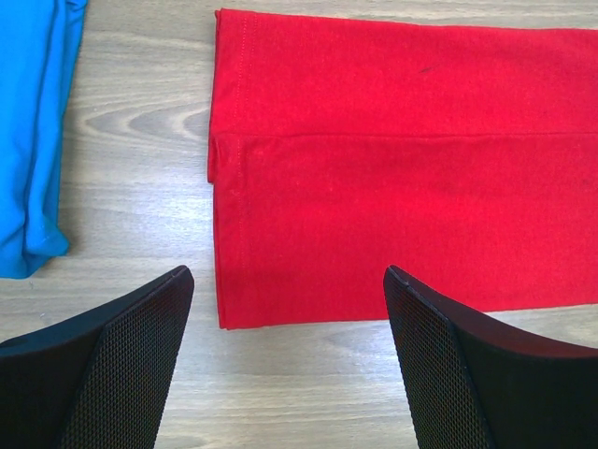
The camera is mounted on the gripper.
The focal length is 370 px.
### Is the red cloth seen at column 428, row 150 found on the right side of the jaws from the camera's view?
yes

### How far forward until the jaws are level with the red cloth seen at column 428, row 150? I need it in meters. Tell me briefly.
About 0.127 m, forward only.

